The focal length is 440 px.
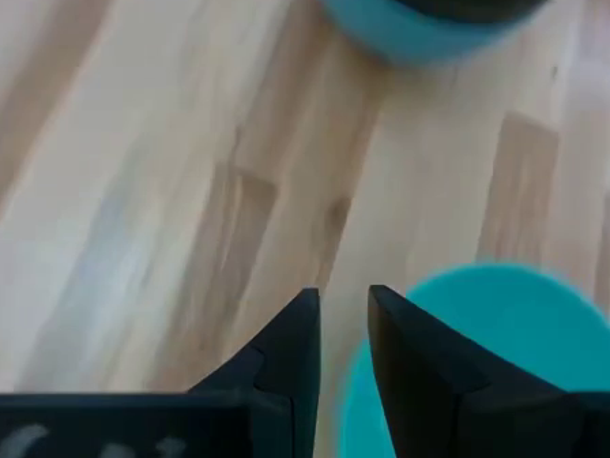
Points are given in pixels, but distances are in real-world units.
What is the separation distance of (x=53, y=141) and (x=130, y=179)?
0.046 m

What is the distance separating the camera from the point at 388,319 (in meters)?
0.086

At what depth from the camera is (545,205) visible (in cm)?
30.6

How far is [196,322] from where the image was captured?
236mm

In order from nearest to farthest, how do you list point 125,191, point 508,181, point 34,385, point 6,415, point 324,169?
point 6,415 < point 34,385 < point 125,191 < point 324,169 < point 508,181

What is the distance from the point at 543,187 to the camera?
1.013 feet

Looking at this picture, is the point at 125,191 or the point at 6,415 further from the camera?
the point at 125,191

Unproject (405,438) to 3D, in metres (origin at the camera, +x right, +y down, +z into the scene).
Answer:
(0.019, 0.039, 0.083)

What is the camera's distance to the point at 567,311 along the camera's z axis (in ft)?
0.719

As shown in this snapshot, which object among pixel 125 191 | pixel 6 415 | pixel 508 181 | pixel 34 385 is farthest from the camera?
pixel 508 181

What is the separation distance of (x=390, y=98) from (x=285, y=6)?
0.093m

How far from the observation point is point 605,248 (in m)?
0.311

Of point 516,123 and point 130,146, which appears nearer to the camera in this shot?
point 130,146

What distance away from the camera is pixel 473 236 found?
0.287 m

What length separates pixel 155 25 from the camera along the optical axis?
0.268 metres

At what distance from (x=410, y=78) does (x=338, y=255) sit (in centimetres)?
13.6

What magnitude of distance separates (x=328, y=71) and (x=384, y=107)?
0.143ft

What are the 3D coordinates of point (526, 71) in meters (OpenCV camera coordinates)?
(0.165, -0.118, 0.329)

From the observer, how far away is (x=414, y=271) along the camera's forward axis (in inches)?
10.72

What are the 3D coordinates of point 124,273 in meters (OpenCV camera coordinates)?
(-0.096, 0.024, 0.233)

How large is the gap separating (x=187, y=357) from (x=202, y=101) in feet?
0.486

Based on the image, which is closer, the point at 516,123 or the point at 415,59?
the point at 415,59

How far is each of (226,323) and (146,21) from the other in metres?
0.189
